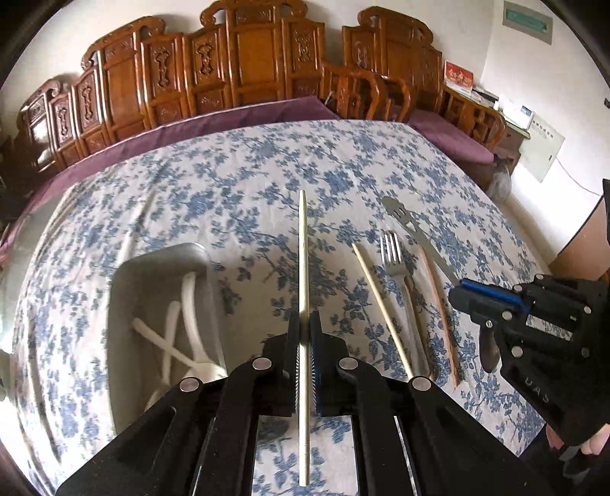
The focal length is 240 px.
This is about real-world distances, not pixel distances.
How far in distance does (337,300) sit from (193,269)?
0.164 meters

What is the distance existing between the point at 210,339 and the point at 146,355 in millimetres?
80

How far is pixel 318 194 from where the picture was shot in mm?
354

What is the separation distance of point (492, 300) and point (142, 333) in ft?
1.031

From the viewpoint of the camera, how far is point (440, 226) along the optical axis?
0.329 meters

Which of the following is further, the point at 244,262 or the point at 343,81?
the point at 343,81

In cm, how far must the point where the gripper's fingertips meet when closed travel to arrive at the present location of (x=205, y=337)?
13.8

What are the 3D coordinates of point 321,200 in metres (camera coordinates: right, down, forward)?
(0.025, -0.088, 0.345)

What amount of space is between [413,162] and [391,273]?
31.6cm

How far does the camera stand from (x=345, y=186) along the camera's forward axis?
0.369 metres

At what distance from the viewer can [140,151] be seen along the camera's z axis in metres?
0.694

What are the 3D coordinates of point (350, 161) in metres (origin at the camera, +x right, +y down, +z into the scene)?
(0.088, -0.189, 0.419)

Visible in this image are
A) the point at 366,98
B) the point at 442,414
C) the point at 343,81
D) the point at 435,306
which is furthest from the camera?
the point at 343,81

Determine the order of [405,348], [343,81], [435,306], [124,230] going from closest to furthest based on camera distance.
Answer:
[405,348]
[435,306]
[124,230]
[343,81]

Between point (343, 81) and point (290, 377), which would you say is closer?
point (290, 377)

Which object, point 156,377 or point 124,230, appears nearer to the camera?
point 156,377

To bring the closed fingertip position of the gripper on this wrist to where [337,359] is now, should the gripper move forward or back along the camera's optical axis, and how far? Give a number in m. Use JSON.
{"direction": "back", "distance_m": 0.047}

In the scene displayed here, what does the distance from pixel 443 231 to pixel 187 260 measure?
361mm

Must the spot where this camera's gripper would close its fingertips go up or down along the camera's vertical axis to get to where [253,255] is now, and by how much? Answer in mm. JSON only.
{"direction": "up", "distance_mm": 40}

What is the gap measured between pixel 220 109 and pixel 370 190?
0.989 meters

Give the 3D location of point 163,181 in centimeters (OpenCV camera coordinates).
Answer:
(-27.2, -15.2, 37.6)

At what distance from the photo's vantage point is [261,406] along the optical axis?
6.5 centimetres

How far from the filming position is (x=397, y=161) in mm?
438

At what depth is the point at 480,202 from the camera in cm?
38.3

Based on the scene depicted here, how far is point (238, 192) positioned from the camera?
35.2 centimetres

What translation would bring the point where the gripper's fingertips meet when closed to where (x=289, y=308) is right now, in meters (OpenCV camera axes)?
(-0.016, 0.016, 0.112)

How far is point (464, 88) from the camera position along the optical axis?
3.276 feet
